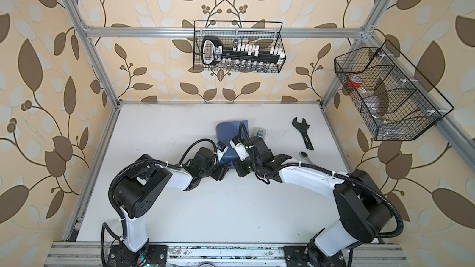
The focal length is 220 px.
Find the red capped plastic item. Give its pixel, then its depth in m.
(354, 80), 0.895 m
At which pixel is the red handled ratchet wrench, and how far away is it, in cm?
(302, 154), 100.3 cm
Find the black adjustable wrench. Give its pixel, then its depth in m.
(303, 126), 1.107 m
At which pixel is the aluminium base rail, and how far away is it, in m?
(66, 265), 0.733 m
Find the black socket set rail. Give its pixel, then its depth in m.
(213, 51), 0.851 m
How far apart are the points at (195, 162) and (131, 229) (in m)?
0.289
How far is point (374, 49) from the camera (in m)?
0.830
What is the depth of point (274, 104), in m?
1.231
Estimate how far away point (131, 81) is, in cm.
114.9
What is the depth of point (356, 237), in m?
0.477
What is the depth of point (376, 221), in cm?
45.0
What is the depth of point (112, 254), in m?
0.753
